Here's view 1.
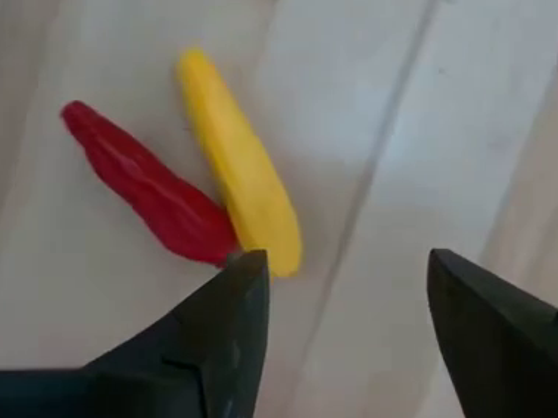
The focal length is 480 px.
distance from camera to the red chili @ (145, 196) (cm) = 12.5
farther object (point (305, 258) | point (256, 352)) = point (305, 258)
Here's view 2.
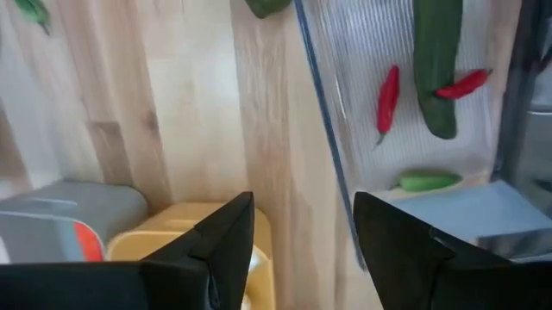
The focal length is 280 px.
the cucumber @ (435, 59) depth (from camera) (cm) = 20.4
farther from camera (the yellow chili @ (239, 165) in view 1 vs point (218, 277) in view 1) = yellow chili @ (239, 165) in view 1
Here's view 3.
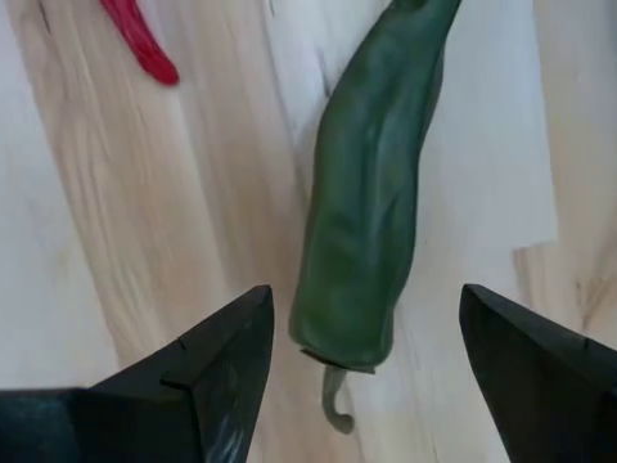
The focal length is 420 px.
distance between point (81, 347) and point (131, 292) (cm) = 2.7
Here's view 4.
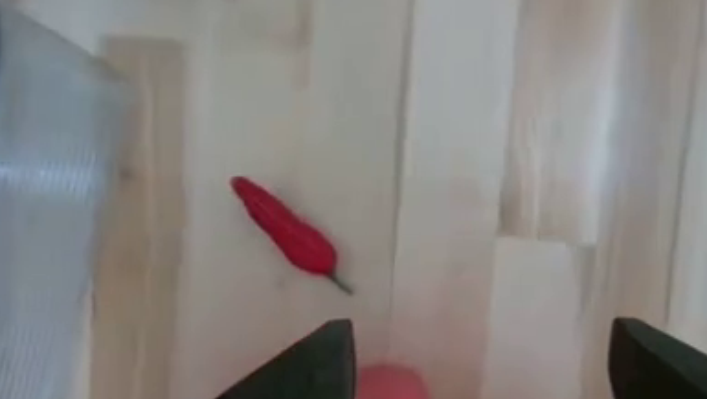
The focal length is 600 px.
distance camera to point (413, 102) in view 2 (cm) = 24.8
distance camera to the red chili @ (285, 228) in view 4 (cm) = 26.5
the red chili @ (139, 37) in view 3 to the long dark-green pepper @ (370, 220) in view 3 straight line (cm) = 9.3
